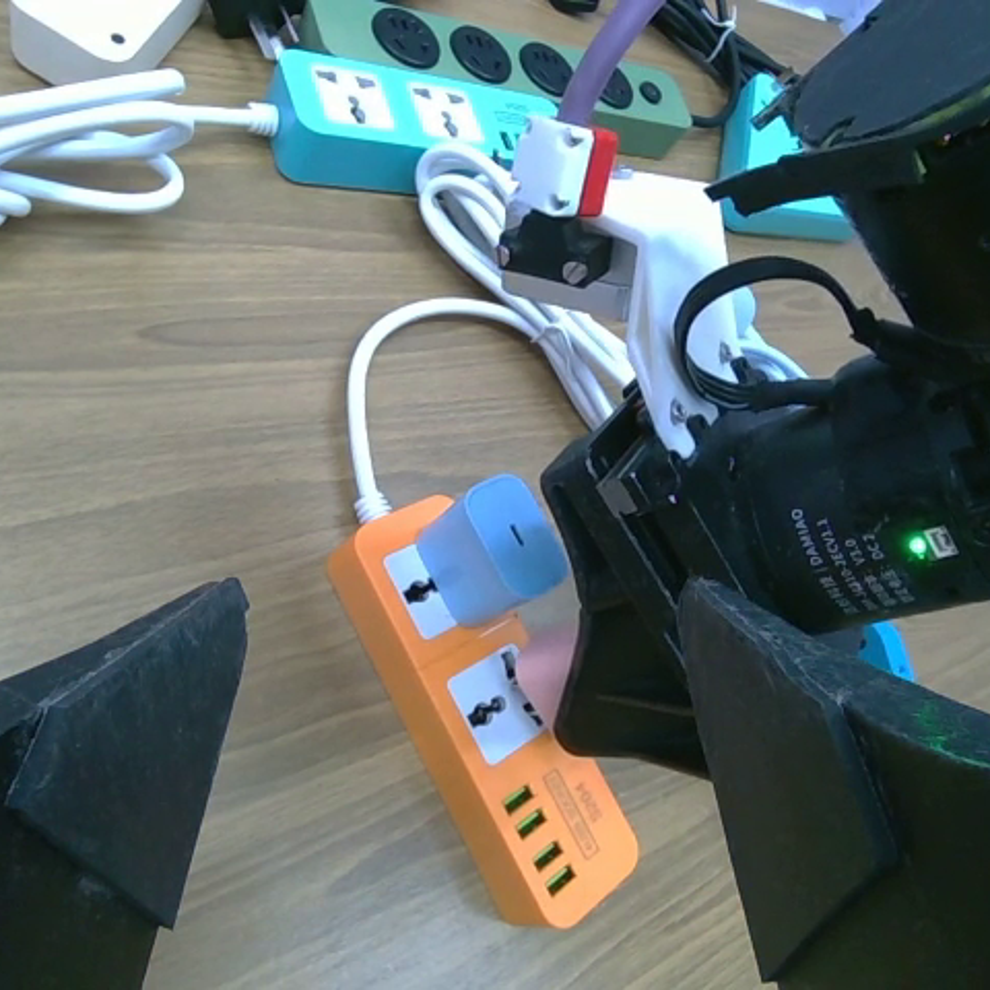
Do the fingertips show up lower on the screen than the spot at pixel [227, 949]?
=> no
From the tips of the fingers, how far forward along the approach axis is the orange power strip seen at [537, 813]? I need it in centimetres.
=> 1.3 centimetres
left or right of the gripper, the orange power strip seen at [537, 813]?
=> right
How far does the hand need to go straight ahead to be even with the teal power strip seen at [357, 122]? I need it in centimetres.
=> 28.0 centimetres
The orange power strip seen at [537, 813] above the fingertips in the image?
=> no
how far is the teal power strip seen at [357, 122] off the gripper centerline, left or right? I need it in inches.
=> 2.2 inches to the left
